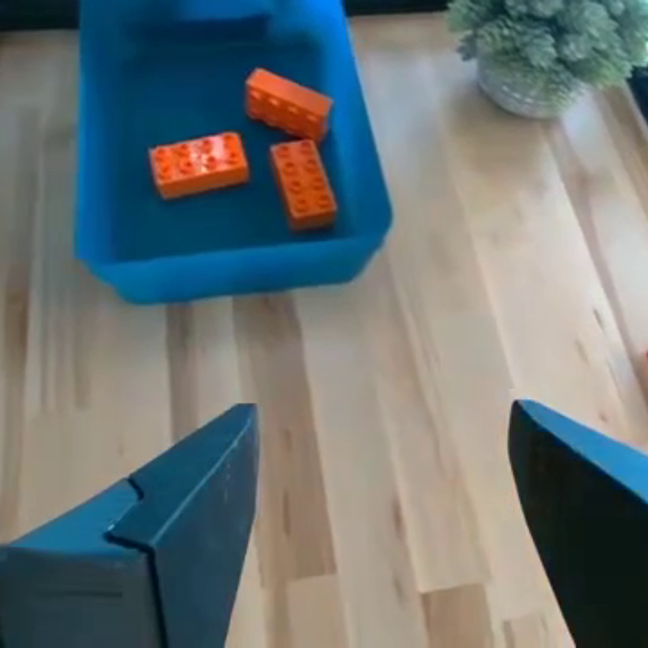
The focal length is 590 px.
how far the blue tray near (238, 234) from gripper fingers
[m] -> 0.335 meters
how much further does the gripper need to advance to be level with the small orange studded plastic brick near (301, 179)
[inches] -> 13.1 inches
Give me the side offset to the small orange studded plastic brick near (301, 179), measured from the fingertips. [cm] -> left: 3.5 centimeters
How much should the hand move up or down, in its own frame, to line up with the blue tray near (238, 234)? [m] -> down: 0.032 meters
